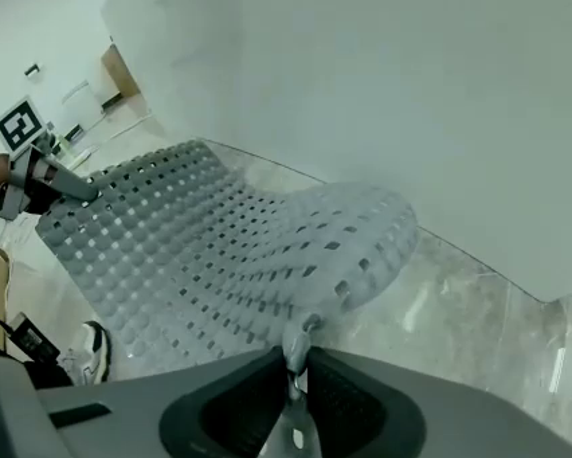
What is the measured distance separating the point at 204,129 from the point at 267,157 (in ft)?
0.911

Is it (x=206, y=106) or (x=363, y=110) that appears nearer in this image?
(x=363, y=110)

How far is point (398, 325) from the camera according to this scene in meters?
0.235

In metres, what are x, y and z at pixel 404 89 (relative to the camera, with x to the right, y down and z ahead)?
(0.137, -0.169, 0.195)

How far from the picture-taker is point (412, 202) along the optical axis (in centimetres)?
29.2

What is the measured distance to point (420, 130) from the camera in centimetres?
21.5

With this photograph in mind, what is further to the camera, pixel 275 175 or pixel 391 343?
pixel 275 175

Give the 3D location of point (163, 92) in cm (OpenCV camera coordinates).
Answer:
(-42.8, -48.4, 58.8)

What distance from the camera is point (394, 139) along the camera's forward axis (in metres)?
0.248

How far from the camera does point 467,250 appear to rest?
0.858ft

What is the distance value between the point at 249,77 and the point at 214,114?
0.204 m

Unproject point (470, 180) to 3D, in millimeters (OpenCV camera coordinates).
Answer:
(234, -68, 201)

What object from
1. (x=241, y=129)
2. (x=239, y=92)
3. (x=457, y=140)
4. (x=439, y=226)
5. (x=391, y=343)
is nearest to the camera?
(x=457, y=140)

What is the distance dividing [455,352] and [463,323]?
0.152 feet

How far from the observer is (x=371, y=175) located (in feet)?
1.042

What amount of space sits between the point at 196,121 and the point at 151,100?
1.193ft

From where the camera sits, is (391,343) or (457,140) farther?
(391,343)

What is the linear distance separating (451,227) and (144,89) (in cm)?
110.4

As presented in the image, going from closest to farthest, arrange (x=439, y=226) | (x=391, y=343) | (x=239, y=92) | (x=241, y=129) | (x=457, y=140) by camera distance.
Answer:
(x=457, y=140) → (x=391, y=343) → (x=439, y=226) → (x=239, y=92) → (x=241, y=129)

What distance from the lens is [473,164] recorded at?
0.616 ft

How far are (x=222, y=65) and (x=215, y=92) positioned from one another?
0.277ft

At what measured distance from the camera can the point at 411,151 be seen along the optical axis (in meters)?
0.241

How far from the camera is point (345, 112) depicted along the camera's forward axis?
0.271 metres
